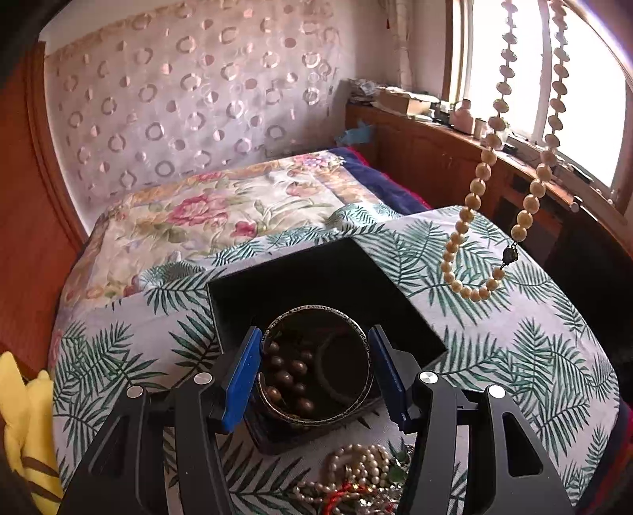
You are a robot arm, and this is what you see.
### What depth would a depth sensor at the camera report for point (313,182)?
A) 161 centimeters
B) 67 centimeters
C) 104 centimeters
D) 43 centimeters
C)

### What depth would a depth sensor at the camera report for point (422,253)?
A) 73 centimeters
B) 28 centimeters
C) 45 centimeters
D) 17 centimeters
B)

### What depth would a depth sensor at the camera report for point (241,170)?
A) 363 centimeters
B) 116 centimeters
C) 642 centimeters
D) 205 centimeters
B)

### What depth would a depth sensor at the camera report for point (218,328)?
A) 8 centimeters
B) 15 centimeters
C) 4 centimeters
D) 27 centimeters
B)

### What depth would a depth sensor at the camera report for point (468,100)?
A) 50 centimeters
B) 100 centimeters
B)

